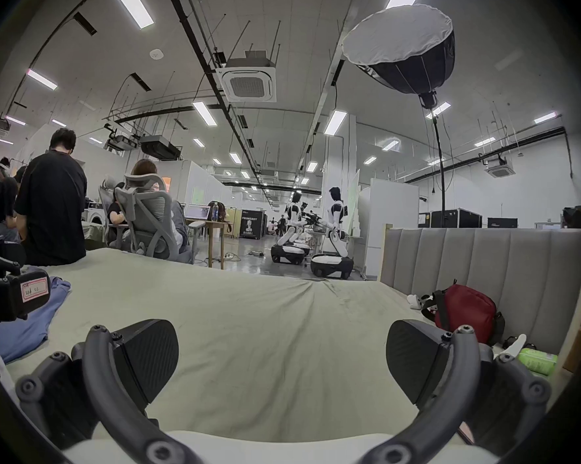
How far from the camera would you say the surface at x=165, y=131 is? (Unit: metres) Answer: It's roughly 5.411 m from the lens.
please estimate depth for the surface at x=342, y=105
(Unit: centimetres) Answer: Roughly 504.7 cm.
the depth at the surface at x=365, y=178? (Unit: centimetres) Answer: 648.1 cm or so.
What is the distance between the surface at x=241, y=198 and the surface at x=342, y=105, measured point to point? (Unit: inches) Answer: Around 204.1 in.
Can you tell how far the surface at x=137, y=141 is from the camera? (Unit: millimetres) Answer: Approximately 4916 mm.
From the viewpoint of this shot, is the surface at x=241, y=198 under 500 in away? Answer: yes
